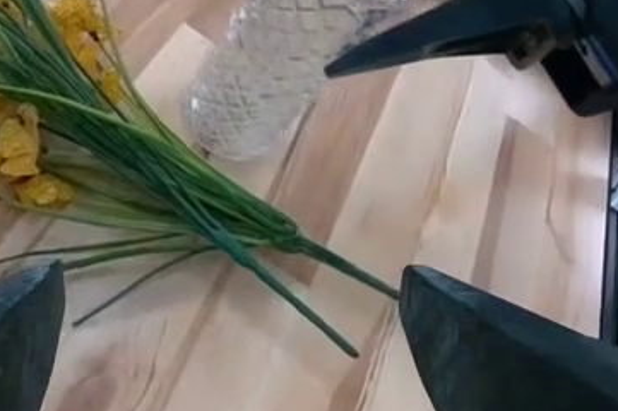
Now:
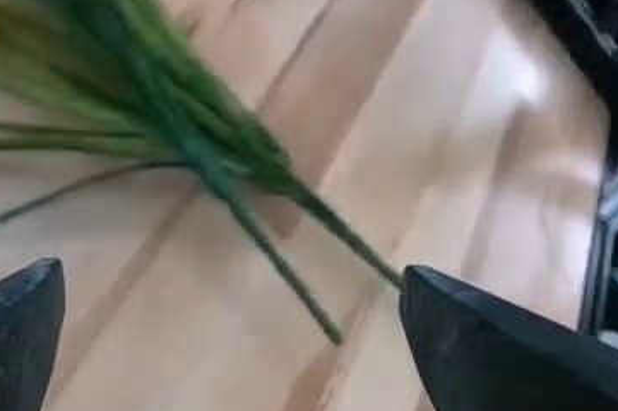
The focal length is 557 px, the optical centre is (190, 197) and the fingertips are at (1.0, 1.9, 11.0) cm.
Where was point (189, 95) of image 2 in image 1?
[211, 198]
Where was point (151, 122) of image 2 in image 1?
[188, 223]
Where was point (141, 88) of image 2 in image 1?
[176, 202]
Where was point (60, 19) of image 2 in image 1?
[117, 168]
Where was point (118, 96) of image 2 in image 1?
[164, 209]
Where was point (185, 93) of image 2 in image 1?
[209, 197]
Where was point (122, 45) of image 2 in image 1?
[159, 177]
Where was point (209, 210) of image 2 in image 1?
[244, 274]
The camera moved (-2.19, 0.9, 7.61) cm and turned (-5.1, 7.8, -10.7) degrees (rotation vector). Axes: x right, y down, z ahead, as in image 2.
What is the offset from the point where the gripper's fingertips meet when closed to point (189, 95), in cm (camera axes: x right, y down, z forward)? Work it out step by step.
Match in image 1: (211, 198)
Lens distortion: small
With the camera's turn undone = (211, 198) rotated by (5.1, -7.8, 10.7) degrees = (139, 145)
Parallax in x = 139 − 189 = -50 px
Pixels from centre = 139 − 190 = -51 px
Depth = (focal length × move right − pixels from centre × move ahead) ÷ parallax = (557 × (-2.19) − (-51) × 7.61) ÷ (-50) = (-1219.83 − (-388.11)) ÷ (-50) = -831.72 ÷ (-50) = 16.6 cm
Right of the camera = (x − centre x) × depth ÷ focal length = (189 − 190) × 16.6 ÷ 557 = 0.0 cm
Down from the camera = (y − centre y) × depth ÷ focal length = (95 − 197) × 16.6 ÷ 557 = -3.0 cm
From the fingertips = (right, down, depth) − fingertips = (0.0, -3.0, 16.6) − (1.0, 1.9, 11.0) = (-1.0, -4.9, 5.6) cm
Between the fingers? no
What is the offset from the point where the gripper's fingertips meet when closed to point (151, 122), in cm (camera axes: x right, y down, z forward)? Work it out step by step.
Match in image 1: (188, 223)
Lens distortion: small
With the camera's turn undone = (188, 223) rotated by (5.1, -7.8, 10.7) degrees = (112, 166)
Parallax in y = 166 − 122 = 44 px
Pixels from centre = 166 − 197 = -31 px
Depth = (focal length × move down − pixels from centre × move ahead) ÷ parallax = (557 × 0.9 − (-31) × 7.61) ÷ 44 = (501.3 − (-235.91)) ÷ 44 = 737.21 ÷ 44 = 16.8 cm
Right of the camera = (x − centre x) × depth ÷ focal length = (151 − 190) × 16.8 ÷ 557 = -1.2 cm
Down from the camera = (y − centre y) × depth ÷ focal length = (122 − 197) × 16.8 ÷ 557 = -2.3 cm
From the fingertips = (right, down, depth) − fingertips = (-1.2, -2.3, 16.8) − (1.0, 1.9, 11.0) = (-2.2, -4.2, 5.8) cm
Between the fingers? no
